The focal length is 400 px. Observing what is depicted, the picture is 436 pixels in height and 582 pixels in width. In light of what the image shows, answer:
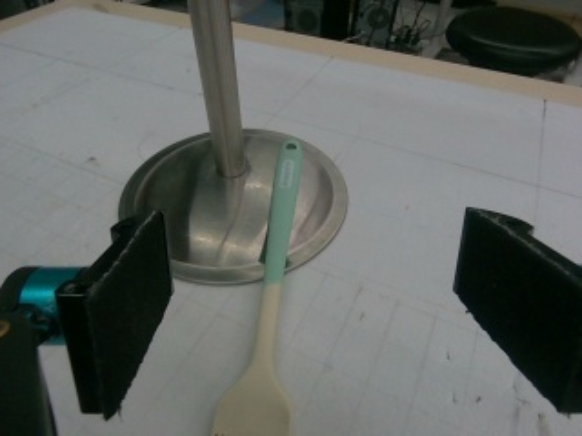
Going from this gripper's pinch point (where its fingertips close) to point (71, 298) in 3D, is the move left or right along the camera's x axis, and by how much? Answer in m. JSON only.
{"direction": "left", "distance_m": 0.038}

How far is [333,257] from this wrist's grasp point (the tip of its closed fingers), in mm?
115

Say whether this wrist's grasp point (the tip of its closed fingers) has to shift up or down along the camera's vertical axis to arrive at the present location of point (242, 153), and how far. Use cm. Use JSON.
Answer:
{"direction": "up", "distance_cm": 4.6}

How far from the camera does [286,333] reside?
0.19 metres

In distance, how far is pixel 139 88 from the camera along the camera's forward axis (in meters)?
0.36

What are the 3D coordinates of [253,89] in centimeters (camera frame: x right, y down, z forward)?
(-3.5, -11.9, 36.4)

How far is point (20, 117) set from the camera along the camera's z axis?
0.33 meters

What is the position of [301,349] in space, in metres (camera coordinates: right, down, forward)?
(0.004, 0.062, 0.185)

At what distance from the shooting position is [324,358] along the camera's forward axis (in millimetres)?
182

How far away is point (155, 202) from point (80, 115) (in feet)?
0.49

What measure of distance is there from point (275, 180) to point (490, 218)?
17.3 centimetres

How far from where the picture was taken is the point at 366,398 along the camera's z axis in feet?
0.56

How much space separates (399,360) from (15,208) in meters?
0.25

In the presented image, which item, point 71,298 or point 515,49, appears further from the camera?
point 515,49

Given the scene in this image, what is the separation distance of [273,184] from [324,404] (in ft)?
0.43

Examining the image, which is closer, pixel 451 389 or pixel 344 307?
pixel 451 389

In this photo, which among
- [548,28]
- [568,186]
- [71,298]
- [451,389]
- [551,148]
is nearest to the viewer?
[71,298]

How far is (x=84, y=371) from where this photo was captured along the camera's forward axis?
6.3 cm

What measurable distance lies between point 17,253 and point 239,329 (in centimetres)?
14.1

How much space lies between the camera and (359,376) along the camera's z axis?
0.18 metres

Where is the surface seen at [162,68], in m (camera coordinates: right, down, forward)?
(-0.131, -0.153, 0.395)

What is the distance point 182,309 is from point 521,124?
29.9cm

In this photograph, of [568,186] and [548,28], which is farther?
[548,28]

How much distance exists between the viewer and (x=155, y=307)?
0.09m

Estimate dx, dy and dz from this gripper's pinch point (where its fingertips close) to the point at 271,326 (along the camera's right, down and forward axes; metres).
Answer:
(-0.013, 0.046, 0.079)

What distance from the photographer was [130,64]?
402 millimetres

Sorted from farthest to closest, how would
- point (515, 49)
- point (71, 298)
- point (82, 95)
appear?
point (515, 49), point (82, 95), point (71, 298)
